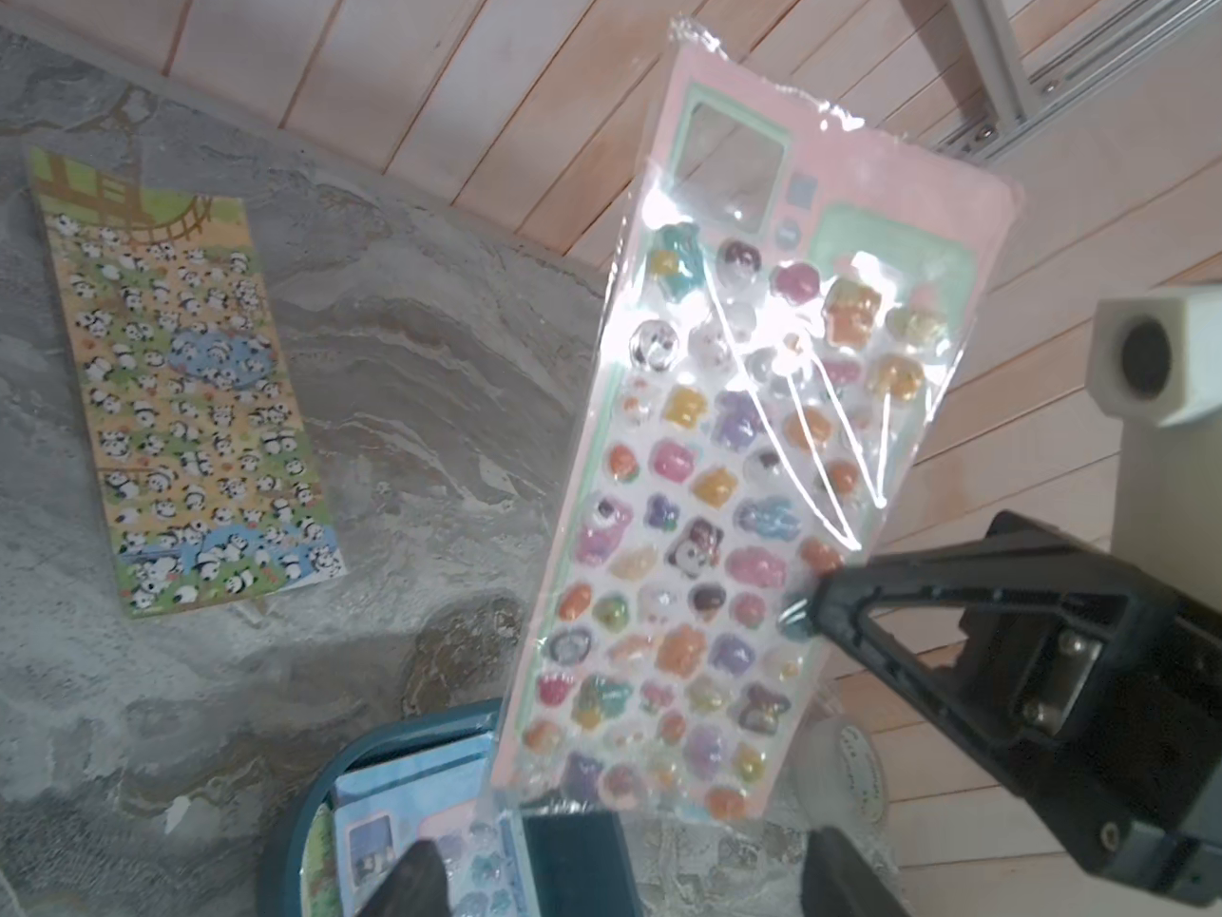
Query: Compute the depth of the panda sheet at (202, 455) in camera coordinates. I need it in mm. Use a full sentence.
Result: Seen from the camera, the panda sheet at (202, 455) lies at a depth of 313 millimeters.
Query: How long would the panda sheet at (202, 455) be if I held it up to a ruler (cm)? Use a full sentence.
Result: The span of the panda sheet at (202, 455) along its longest direction is 21.5 centimeters.
